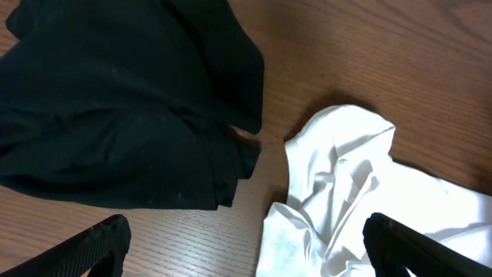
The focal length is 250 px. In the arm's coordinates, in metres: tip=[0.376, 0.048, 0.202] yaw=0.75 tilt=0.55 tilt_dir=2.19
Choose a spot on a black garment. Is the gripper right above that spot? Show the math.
Black garment: at (132, 73)
Spot straight below the gripper: (233, 184)
Offset right in the image ≈ -0.102 m
Offset up in the image ≈ 0.111 m
Image right, in the arm's axes = (cos(yaw), sin(yaw)) = (cos(0.75), sin(0.75)) = (0.732, 0.682)
Image up, in the arm's axes = (-sin(yaw), cos(yaw)) = (-0.682, 0.732)
Move = offset right × image right + offset up × image up = -0.102 × (0.732, 0.682) + 0.111 × (-0.682, 0.732) = (-0.150, 0.012) m
Goal = tip + move = (0.376, 0.048) + (-0.150, 0.012) = (0.226, 0.060) m
Length of the move = √((-0.150)² + 0.012²) = 0.150 m
Lined up (within 0.02 m)? 0.150 ≥ 0.02, so no
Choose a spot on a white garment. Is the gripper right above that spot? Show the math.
White garment: at (349, 184)
Spot straight below the gripper: (233, 184)
Offset right in the image ≈ 0.138 m
Offset up in the image ≈ 0.000 m
Image right, in the arm's axes = (cos(yaw), sin(yaw)) = (cos(0.75), sin(0.75)) = (0.732, 0.682)
Image up, in the arm's axes = (-sin(yaw), cos(yaw)) = (-0.682, 0.732)
Move = offset right × image right + offset up × image up = 0.138 × (0.732, 0.682) + 0.000 × (-0.682, 0.732) = (0.101, 0.094) m
Goal = tip + move = (0.376, 0.048) + (0.101, 0.094) = (0.477, 0.142) m
Length of the move = √(0.101² + 0.094²) = 0.138 m
Lined up (within 0.02 m)? 0.138 ≥ 0.02, so no
